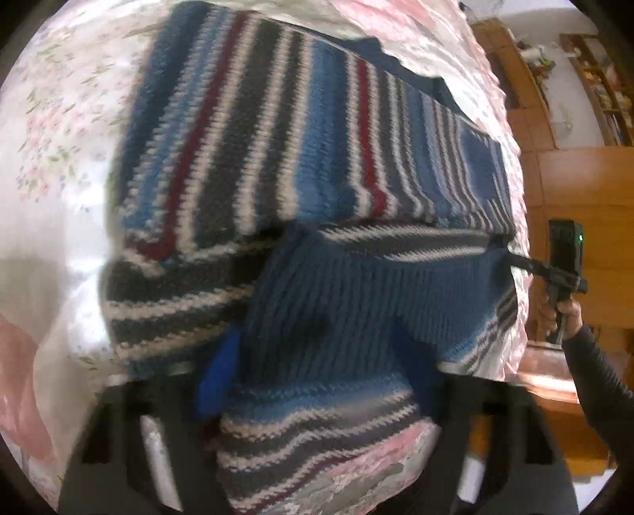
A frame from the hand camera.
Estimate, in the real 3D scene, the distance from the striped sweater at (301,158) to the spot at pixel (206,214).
0.059m

